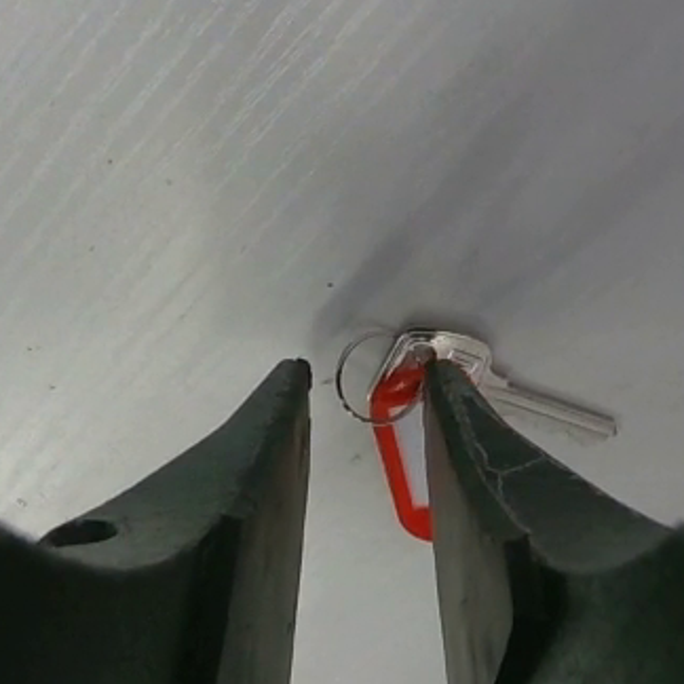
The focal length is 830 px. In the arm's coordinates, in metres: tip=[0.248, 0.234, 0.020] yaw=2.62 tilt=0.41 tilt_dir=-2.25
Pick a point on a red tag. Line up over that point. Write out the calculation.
Red tag: pixel (393, 395)
Spot straight below the gripper: (364, 341)
Gap right in the image ≈ 0.005 m
Gap up in the image ≈ -0.013 m
Image right, in the arm's axes = (cos(yaw), sin(yaw)) = (cos(2.62), sin(2.62)) = (-0.867, 0.498)
Image up, in the arm's axes = (-sin(yaw), cos(yaw)) = (-0.498, -0.867)
Move = gap right × image right + gap up × image up = 0.005 × (-0.867, 0.498) + (-0.013) × (-0.498, -0.867) = (0.002, 0.014) m
New position = tip + move = (0.248, 0.234) + (0.002, 0.014) = (0.250, 0.248) m
Length of the move = √(0.002² + 0.014²) = 0.014 m
Lined up already (within 0.02 m)? 0.014 < 0.02, so yes
